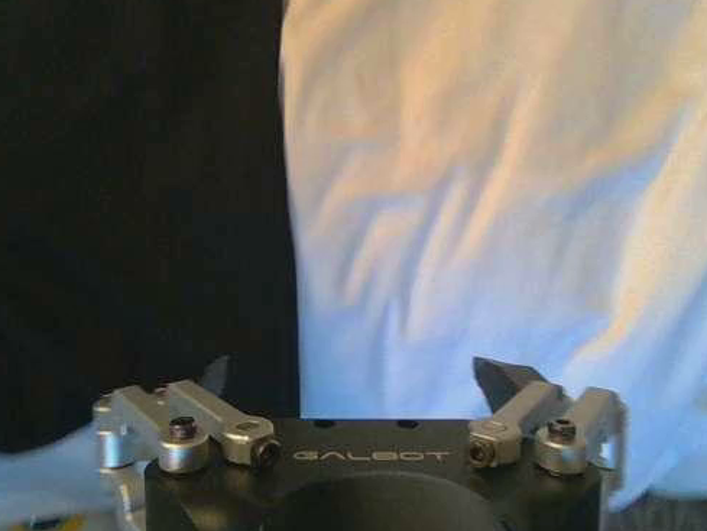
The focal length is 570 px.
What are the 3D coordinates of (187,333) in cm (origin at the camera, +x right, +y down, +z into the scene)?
(-8.8, 3.6, 29.7)

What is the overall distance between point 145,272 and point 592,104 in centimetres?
26.9

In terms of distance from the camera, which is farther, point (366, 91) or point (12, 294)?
point (366, 91)

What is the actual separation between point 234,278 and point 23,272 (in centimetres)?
11.0

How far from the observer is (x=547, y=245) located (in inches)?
12.60

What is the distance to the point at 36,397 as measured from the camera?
0.293 meters

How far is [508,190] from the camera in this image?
1.051 ft

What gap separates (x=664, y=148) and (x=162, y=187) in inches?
11.07

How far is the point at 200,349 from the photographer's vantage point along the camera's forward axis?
29.7 cm

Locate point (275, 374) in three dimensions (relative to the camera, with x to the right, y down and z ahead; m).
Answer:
(-0.043, 0.059, 0.308)

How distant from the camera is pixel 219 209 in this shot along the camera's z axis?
30.8 cm

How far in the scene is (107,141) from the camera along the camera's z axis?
30.4cm

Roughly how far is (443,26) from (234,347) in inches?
8.83

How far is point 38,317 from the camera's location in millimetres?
289

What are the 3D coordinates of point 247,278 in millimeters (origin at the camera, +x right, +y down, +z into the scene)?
(-57, 7, 306)

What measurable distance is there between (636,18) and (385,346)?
0.249m

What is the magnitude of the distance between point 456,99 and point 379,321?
0.445ft

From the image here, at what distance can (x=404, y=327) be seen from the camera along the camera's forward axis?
1.046ft

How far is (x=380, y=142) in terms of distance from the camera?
1.054ft

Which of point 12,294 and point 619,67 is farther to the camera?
point 619,67

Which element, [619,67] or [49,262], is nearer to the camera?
[49,262]
